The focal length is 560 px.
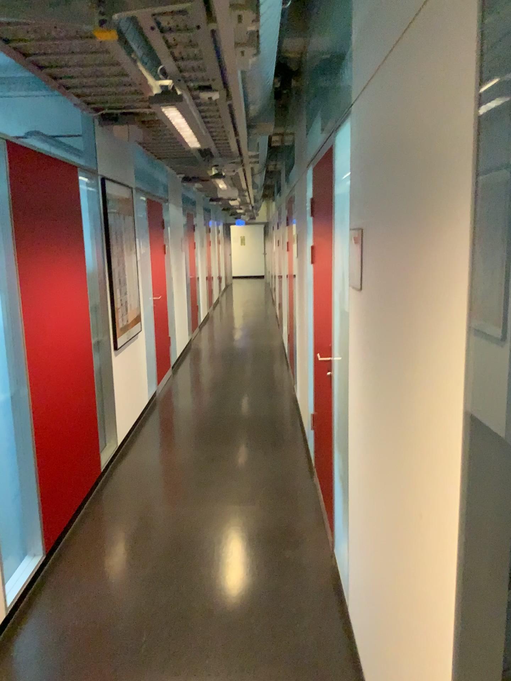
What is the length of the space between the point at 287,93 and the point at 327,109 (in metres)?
0.80

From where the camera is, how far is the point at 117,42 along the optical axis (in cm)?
191

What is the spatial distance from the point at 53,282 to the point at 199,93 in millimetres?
1349

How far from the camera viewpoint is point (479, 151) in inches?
36.1

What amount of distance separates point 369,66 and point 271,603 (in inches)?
89.0

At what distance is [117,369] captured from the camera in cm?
450

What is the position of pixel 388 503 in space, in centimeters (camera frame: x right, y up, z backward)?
(38, -48, -160)

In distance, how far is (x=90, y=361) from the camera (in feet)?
12.0

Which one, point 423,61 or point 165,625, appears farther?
point 165,625

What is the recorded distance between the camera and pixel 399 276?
55.4 inches

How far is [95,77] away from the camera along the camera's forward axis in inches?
88.4

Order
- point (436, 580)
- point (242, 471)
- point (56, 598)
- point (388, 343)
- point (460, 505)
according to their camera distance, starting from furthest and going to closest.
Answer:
point (242, 471), point (56, 598), point (388, 343), point (436, 580), point (460, 505)

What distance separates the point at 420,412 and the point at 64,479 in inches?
97.2

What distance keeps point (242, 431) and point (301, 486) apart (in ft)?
3.75

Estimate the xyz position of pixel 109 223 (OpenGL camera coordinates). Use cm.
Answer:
(-111, 84, -430)

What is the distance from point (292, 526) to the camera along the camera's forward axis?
330cm

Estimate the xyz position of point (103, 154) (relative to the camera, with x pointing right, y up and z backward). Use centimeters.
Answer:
(-113, 134, -423)

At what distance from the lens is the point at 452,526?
1021 mm

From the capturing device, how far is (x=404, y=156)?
1327mm

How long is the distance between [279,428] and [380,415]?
3.30 metres

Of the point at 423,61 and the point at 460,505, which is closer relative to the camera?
the point at 460,505

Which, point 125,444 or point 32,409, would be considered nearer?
point 32,409

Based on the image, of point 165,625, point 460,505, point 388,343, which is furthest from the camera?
point 165,625
